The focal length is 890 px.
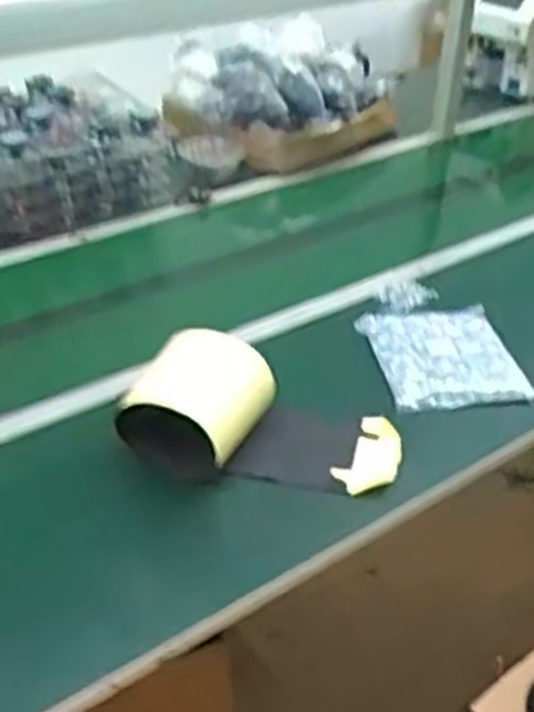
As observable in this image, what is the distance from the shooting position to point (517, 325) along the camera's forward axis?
1486 mm

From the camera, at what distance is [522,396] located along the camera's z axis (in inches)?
48.29

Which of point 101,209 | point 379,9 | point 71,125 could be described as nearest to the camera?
point 71,125

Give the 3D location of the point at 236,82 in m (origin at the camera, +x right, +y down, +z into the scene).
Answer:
(-0.063, -0.550, 1.854)

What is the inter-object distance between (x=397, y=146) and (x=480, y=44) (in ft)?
1.154

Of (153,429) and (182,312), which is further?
(182,312)

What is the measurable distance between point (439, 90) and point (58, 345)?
105.7 cm

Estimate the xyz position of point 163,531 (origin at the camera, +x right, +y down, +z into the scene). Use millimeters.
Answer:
(-124, 210, 1060)

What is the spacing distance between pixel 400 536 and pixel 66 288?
101.4 centimetres

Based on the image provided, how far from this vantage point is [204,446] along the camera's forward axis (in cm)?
106.3

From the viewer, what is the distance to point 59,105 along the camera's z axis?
1.859 meters

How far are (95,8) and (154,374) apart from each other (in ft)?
1.415

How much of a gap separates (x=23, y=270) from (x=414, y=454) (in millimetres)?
771

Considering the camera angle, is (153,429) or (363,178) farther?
(363,178)

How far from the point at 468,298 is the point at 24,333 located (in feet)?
2.431

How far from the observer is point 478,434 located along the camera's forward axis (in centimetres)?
125.1

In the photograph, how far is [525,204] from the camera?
2228 mm

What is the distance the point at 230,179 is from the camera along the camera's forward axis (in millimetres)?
1851

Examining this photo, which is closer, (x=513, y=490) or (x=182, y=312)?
(x=182, y=312)

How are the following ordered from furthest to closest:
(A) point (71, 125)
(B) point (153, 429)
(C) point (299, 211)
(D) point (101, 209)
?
(C) point (299, 211) > (D) point (101, 209) > (A) point (71, 125) > (B) point (153, 429)

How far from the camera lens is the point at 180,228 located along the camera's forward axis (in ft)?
5.996

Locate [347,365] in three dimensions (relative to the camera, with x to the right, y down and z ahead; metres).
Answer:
(0.139, 0.017, 1.536)

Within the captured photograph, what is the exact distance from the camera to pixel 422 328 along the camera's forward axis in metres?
1.353
